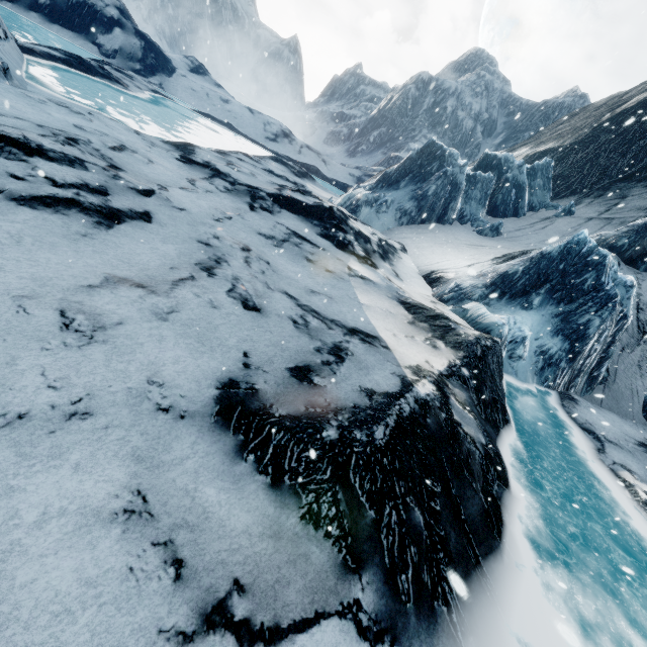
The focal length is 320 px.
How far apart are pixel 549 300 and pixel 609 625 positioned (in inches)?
514

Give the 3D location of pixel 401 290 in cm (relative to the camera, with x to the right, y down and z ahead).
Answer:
(312, -131, 1290)

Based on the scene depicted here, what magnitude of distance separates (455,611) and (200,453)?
381 centimetres

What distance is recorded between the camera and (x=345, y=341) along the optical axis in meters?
7.17

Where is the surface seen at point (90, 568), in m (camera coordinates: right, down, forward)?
(-1.99, 2.09, 2.76)

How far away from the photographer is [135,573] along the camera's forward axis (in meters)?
2.88

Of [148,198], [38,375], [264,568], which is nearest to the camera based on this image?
[264,568]

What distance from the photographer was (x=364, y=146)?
62969mm

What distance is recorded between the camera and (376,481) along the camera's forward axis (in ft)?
14.4

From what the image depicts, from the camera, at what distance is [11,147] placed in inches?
278

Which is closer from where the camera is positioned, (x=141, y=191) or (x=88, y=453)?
(x=88, y=453)

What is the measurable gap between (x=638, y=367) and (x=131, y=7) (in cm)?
8952

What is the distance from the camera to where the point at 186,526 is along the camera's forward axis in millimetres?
3404

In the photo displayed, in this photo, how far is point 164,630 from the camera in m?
2.66

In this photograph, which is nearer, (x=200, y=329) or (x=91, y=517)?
(x=91, y=517)

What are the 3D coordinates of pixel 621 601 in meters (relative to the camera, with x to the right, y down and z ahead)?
(5.59, 5.21, 6.08)

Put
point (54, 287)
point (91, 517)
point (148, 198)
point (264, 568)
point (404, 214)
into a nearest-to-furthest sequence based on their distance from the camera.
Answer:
point (91, 517), point (264, 568), point (54, 287), point (148, 198), point (404, 214)

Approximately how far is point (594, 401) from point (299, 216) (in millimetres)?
15542

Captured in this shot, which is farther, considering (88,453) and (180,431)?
(180,431)

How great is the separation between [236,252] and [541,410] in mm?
11960

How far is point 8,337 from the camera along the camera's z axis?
13.1 ft

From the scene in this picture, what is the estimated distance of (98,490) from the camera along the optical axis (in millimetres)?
3238

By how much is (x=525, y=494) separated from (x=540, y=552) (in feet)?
4.13
